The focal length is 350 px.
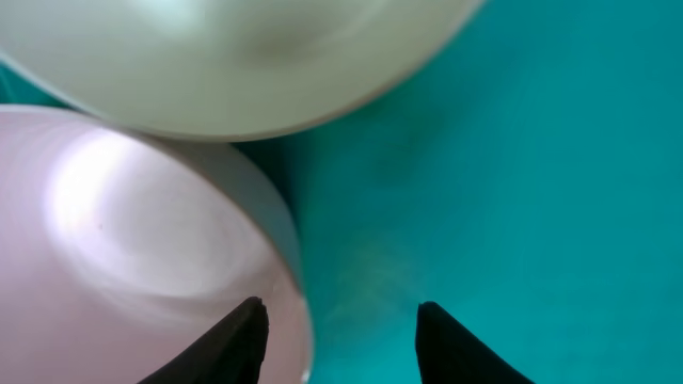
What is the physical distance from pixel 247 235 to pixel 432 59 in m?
0.086

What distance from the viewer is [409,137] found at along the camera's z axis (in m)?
0.118

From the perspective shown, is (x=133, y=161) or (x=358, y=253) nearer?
(x=133, y=161)

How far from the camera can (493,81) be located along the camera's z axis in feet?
0.361

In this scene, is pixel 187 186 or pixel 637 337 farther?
pixel 637 337

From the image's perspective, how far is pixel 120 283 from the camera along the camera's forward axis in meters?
0.137

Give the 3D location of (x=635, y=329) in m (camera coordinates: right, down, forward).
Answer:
(0.128, 0.059, 0.149)

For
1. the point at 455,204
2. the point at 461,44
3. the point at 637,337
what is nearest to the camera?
the point at 461,44

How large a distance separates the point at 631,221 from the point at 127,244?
0.190 m

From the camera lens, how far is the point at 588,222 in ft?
0.424

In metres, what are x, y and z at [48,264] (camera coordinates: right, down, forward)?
(-0.106, 0.026, 0.124)

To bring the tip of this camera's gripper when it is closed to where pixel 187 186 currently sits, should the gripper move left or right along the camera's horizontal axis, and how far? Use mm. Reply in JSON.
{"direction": "left", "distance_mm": 52}

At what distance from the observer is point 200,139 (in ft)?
0.236

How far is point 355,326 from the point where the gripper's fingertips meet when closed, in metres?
0.065

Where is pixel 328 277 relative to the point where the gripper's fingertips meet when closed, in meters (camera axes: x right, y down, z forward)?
(-0.005, 0.001, 0.048)

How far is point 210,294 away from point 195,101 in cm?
8.7

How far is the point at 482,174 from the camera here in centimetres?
12.3

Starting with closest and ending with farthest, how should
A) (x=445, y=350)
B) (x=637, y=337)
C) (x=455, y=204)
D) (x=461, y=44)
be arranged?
1. (x=445, y=350)
2. (x=461, y=44)
3. (x=455, y=204)
4. (x=637, y=337)

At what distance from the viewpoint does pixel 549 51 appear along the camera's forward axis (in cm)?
10.6

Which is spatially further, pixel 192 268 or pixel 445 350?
pixel 192 268

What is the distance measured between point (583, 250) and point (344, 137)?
0.339 ft

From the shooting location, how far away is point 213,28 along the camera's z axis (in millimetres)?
105

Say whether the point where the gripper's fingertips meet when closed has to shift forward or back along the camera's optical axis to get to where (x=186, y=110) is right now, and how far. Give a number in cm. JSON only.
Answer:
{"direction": "back", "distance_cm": 1.8}

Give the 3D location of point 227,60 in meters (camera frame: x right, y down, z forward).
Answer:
(-0.035, -0.041, 0.106)

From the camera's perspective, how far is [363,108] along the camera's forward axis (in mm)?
115

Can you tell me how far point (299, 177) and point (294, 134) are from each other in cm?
1.6
